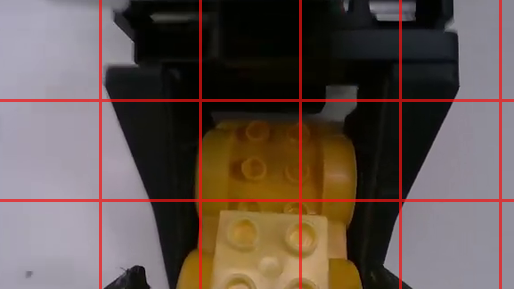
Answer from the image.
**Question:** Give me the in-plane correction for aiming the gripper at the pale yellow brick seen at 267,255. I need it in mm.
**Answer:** 4 right, 8 up

